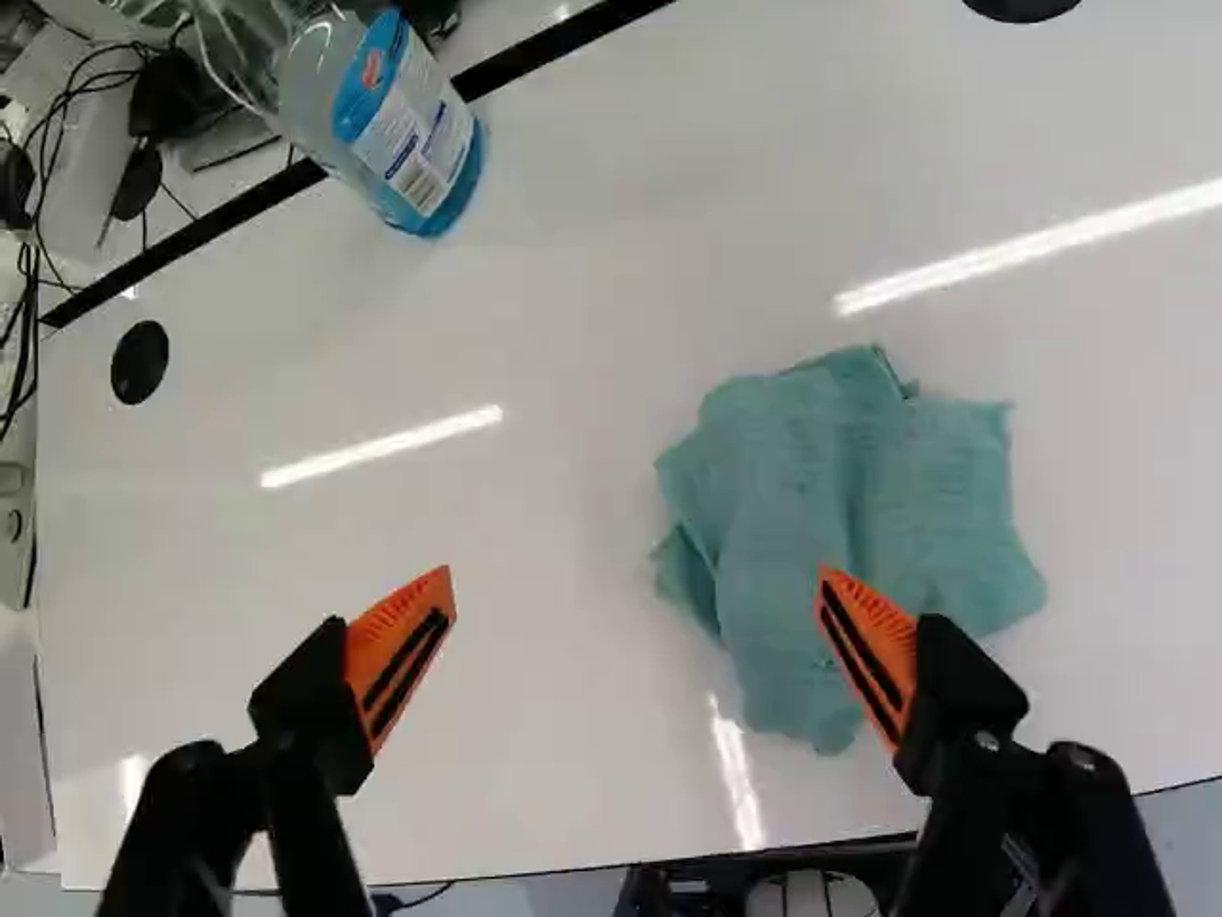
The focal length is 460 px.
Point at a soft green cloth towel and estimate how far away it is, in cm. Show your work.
Location: (808, 467)
Edge pixels: (700, 622), (1004, 418)
Size in pixels = sqrt((1004 - 700)^2 + (622 - 418)^2) = 366 px
Physical size: about 20.7 cm
Distance = focal length * physical size / size in pixels = 460 * 20.7 / 366 = 26.0 cm
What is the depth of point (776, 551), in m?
0.224
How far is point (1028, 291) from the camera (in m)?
0.257
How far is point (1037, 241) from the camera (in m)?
0.258
